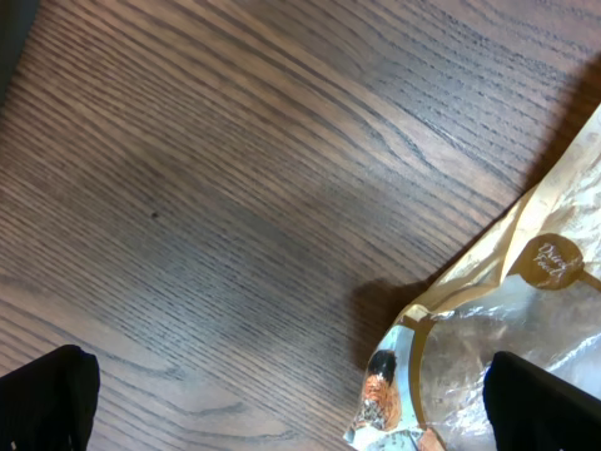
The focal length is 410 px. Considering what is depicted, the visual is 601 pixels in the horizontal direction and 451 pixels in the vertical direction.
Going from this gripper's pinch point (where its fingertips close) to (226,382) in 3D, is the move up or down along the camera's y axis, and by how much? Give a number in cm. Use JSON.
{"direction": "down", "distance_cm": 4.8}

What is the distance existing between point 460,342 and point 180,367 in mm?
136

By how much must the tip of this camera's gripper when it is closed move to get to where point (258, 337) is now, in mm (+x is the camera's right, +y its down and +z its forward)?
(-17, 22, 108)

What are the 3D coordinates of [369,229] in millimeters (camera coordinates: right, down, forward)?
(32, 2, 189)

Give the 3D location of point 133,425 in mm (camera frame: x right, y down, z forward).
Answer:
(-92, 109, 218)

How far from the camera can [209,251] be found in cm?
19.3

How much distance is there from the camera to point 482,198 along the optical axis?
18.4 cm

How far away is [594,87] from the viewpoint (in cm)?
17.2

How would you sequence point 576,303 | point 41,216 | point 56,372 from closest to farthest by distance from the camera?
point 56,372, point 576,303, point 41,216

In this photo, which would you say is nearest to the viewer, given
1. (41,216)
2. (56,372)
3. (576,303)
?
(56,372)

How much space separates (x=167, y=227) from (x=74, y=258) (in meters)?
0.051

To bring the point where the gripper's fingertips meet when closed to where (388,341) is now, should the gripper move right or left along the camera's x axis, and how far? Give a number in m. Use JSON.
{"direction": "right", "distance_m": 0.041}

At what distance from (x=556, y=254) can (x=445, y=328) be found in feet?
0.176

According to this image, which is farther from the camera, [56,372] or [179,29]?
[179,29]

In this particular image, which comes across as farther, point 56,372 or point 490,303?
point 490,303

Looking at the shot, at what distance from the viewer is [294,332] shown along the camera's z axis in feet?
0.661

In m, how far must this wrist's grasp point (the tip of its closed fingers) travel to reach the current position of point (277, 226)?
0.101

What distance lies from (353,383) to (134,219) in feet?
0.445

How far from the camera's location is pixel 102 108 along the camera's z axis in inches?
7.05

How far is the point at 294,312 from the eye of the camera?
7.84 inches

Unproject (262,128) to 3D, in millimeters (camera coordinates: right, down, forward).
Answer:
(-17, -43, 180)

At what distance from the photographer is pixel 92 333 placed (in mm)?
206

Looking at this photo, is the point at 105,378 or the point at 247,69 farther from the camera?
the point at 105,378

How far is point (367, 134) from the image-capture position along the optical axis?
0.179 m

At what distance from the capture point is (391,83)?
0.571ft

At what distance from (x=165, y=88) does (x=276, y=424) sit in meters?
0.176

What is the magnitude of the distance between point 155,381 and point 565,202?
210 mm
